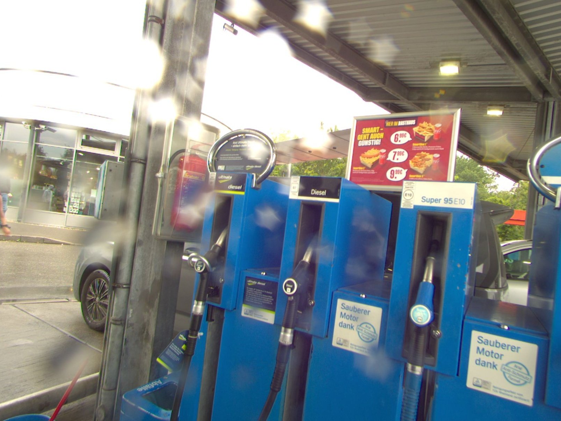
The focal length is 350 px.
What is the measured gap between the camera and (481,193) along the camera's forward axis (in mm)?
1107

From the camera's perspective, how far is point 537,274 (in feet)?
4.29

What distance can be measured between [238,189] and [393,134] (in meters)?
0.63

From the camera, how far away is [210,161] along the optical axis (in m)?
1.64

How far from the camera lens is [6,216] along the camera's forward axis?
5.63 meters

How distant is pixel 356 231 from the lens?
4.19 ft

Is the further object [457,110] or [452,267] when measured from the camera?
[452,267]

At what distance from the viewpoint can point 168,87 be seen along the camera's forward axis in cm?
205

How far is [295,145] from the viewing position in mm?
14011

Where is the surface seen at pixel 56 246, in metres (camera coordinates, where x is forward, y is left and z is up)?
(9.70, 6.13, -0.95)

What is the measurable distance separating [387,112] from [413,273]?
122 centimetres

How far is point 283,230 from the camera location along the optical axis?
1.65m

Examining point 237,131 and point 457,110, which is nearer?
point 457,110

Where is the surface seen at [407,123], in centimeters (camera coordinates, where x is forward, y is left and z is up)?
(140, -52, 34)

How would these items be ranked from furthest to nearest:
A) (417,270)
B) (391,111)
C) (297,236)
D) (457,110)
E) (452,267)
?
(417,270) → (452,267) → (297,236) → (391,111) → (457,110)

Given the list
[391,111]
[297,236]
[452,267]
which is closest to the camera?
[391,111]

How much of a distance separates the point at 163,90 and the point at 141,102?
18cm

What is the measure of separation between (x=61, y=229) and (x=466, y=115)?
46.2 feet

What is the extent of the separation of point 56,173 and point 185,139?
19.8 m

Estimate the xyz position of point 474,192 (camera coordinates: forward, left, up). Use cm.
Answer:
(105, -60, 5)

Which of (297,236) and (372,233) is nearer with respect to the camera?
(372,233)

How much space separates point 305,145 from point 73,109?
869 centimetres

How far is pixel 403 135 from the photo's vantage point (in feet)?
4.08
